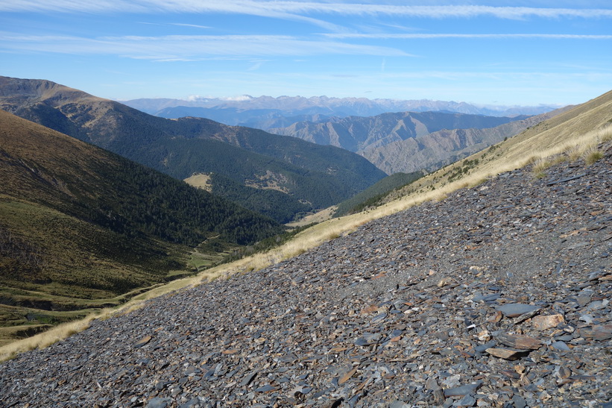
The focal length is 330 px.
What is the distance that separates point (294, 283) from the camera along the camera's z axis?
50.0 ft

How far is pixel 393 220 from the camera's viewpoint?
66.7 ft

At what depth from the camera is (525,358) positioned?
19.4ft

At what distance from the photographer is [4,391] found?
1379cm

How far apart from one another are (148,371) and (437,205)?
16.4 metres

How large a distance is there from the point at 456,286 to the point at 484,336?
2.82 metres

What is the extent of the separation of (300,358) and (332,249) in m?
10.3

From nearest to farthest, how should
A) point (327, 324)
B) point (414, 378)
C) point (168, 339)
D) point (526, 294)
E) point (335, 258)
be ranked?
1. point (414, 378)
2. point (526, 294)
3. point (327, 324)
4. point (168, 339)
5. point (335, 258)

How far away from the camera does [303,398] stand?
705cm

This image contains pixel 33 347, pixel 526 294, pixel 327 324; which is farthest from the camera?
pixel 33 347

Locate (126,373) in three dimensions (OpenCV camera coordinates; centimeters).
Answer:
(-614, 578, 1139)

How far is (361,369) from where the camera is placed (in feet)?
23.8

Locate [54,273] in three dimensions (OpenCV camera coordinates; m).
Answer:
(-58.19, 16.06, 77.19)

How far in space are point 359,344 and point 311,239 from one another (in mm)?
14837

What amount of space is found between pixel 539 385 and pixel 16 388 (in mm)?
18393

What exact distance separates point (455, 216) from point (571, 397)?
12.0 m

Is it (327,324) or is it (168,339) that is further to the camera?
(168,339)

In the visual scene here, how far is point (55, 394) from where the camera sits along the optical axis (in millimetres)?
11781

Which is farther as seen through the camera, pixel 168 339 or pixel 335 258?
pixel 335 258

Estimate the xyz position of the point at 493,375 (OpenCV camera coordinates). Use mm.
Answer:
(3232, 2950, 5734)

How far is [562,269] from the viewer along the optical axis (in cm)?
854

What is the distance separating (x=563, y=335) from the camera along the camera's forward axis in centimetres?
614

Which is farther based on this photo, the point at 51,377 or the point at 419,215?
the point at 419,215
